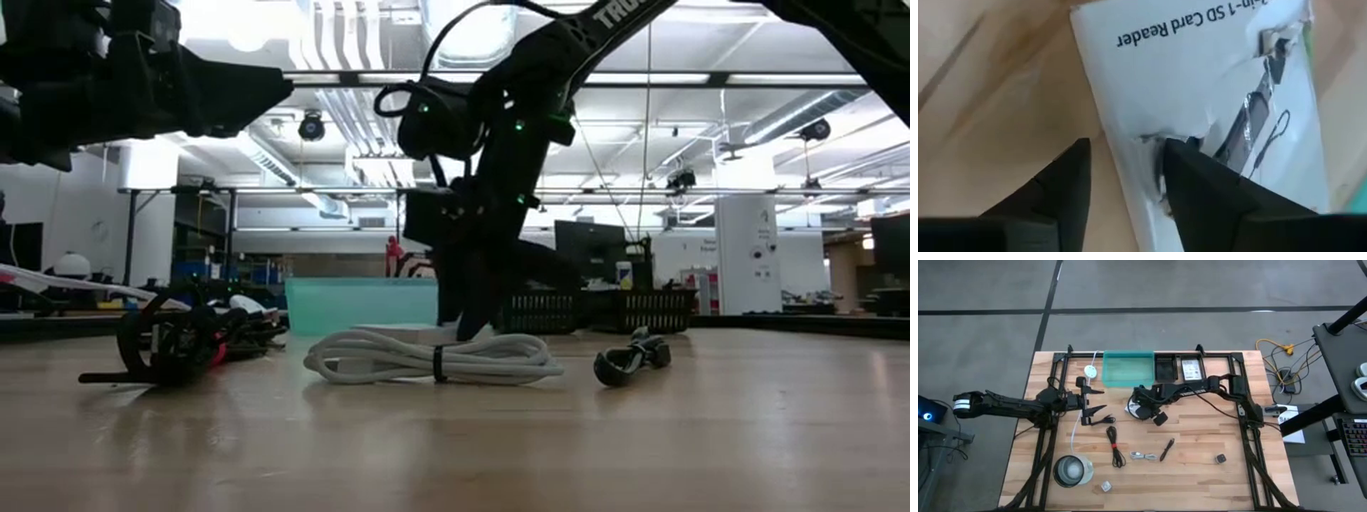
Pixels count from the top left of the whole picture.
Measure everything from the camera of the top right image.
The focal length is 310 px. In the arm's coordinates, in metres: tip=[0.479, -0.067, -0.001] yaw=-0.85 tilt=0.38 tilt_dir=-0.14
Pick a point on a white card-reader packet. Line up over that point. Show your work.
White card-reader packet: at (1210, 86)
Going straight down, the gripper lands at: (1133, 154)
Error right in the image ≈ 0.023 m
Error up in the image ≈ 0.024 m
Image right, in the arm's axes = (cos(yaw), sin(yaw)) = (cos(-0.85), sin(-0.85)) = (0.660, -0.751)
Image up, in the arm's axes = (-sin(yaw), cos(yaw)) = (0.751, 0.660)
Move = error right · image right + error up · image up = 0.023 · (0.660, -0.751) + 0.024 · (0.751, 0.660) = (0.033, -0.001) m
Goal = tip + move = (0.479, -0.067) + (0.033, -0.001) = (0.512, -0.068) m
Length of the move = √(0.033² + (-0.001)²) = 0.033 m
Lined up before the move (within 0.02 m)? 0.033 ≥ 0.02, so no
